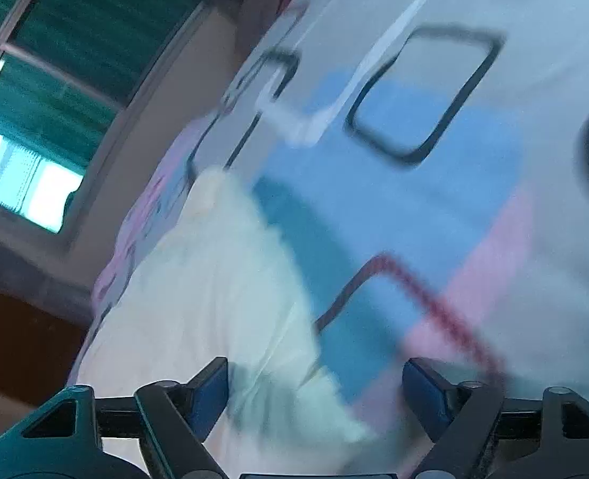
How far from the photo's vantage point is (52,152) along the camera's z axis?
6.184 ft

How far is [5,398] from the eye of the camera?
2099 millimetres

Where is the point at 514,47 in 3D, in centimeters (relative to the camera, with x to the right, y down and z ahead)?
(11.9, -11.0, 17.7)

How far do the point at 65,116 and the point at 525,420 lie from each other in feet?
7.62

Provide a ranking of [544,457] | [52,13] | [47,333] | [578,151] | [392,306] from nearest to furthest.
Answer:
[544,457] < [578,151] < [392,306] < [52,13] < [47,333]

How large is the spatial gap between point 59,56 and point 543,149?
7.325ft

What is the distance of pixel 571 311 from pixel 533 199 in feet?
0.17

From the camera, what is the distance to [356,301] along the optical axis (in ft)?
0.64

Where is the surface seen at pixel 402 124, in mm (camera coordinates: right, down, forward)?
(66, -72, 232)

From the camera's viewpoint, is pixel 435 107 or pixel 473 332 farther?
pixel 435 107

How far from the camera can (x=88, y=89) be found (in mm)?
1782

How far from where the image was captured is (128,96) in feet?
6.14

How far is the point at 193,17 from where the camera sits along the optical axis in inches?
70.58

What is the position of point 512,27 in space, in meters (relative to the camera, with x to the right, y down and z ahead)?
(0.124, -0.128, 0.183)

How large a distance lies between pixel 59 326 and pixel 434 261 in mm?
2486

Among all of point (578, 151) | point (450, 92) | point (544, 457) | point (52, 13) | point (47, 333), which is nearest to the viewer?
point (544, 457)

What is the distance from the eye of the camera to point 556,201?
5.01 inches

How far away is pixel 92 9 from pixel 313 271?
2.15 m

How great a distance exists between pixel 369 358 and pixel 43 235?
2.29 meters

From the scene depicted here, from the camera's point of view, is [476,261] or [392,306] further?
[392,306]

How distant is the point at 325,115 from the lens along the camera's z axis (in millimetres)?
327

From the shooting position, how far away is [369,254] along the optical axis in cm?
20.5

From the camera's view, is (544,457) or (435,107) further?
(435,107)
